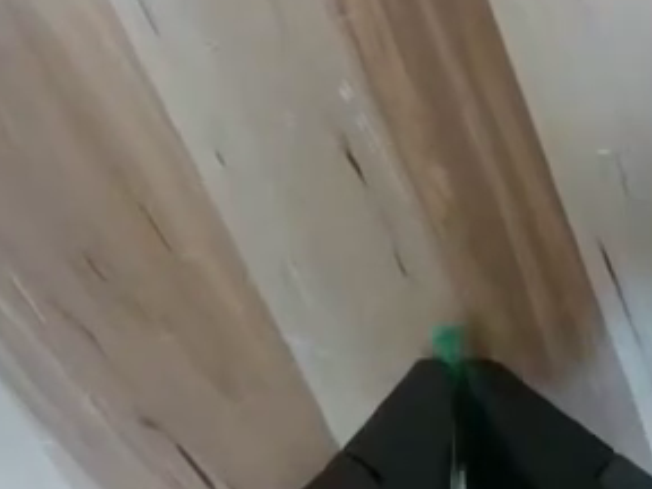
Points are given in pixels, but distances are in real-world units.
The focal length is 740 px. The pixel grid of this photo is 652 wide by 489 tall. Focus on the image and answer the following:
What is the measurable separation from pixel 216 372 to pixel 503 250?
0.152 ft

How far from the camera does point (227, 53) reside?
3.81 inches

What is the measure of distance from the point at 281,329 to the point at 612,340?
0.048m

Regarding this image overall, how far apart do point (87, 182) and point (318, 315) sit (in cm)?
3.7

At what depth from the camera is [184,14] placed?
3.78 inches

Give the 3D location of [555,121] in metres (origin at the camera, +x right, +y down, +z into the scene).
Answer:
(0.030, -0.016, 0.094)

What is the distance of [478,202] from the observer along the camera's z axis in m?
0.099

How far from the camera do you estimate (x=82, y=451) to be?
119mm

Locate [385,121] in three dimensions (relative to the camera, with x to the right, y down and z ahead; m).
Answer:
(0.008, -0.016, 0.097)

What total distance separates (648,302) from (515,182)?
0.026 meters

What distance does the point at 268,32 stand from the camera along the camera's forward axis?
95mm

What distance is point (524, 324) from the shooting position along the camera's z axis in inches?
4.07

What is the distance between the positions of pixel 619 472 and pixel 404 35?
58 millimetres

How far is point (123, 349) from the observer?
0.368ft

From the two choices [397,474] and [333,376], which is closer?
[397,474]

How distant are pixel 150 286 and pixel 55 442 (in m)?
0.032

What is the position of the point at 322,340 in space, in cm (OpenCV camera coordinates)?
(0.0, 1.4, 10.8)

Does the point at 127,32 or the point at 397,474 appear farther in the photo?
the point at 127,32

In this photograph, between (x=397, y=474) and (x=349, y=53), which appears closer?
(x=397, y=474)

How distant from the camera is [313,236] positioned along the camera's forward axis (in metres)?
0.103

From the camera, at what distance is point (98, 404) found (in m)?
0.116
